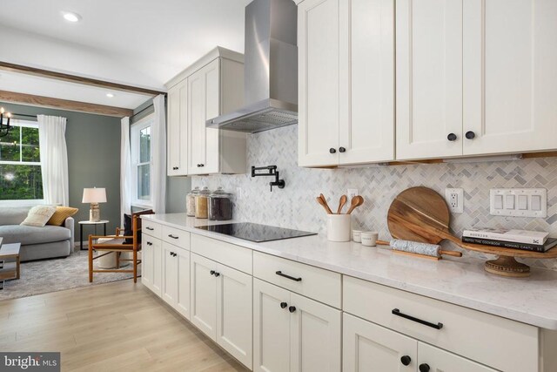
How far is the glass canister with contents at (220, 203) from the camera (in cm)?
314.8
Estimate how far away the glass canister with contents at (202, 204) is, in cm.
331.2
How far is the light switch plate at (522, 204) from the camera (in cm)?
135.7
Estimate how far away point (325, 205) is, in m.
2.035
